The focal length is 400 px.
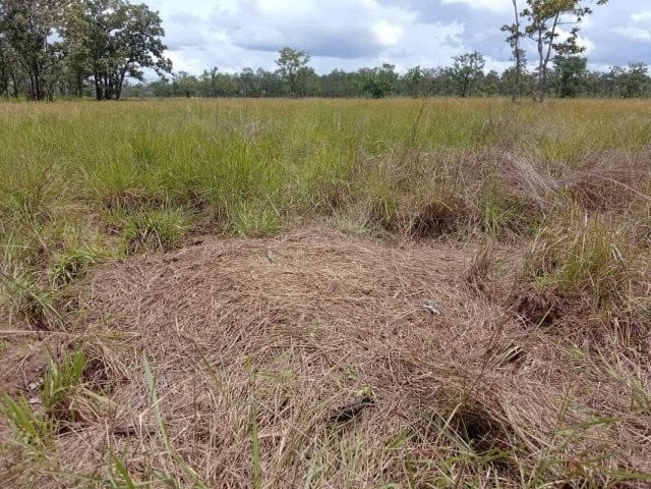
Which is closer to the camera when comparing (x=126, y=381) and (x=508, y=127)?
(x=126, y=381)

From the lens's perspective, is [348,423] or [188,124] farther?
[188,124]

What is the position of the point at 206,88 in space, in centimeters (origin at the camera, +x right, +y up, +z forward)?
(-1750, 2306, 5850)

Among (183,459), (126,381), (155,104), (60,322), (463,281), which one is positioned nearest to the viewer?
(183,459)

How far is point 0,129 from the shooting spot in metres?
4.49

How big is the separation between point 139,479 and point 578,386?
1.55m

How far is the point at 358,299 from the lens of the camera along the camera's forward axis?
6.39ft

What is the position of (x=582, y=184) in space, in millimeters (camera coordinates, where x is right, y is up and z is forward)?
(2066, 479, 3186)

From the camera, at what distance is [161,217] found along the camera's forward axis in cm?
262

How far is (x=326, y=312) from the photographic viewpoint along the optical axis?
1.85 meters

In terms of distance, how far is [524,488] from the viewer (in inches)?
43.7

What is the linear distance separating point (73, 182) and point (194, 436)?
8.50ft

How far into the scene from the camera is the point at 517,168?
3262 millimetres

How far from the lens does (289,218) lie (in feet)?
9.53

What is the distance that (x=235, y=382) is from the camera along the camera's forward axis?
1490 millimetres

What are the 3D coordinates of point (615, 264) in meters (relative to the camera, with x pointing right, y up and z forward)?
(1.41, -0.10, 1.92)

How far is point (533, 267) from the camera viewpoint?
2.10 m

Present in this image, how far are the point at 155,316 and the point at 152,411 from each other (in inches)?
22.4

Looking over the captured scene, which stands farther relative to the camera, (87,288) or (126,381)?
(87,288)

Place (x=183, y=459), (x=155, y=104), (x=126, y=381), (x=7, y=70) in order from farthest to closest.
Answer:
(x=7, y=70)
(x=155, y=104)
(x=126, y=381)
(x=183, y=459)

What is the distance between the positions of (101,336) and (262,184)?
1.72 metres

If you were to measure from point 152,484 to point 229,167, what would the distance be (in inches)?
92.5

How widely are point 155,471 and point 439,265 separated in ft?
5.89
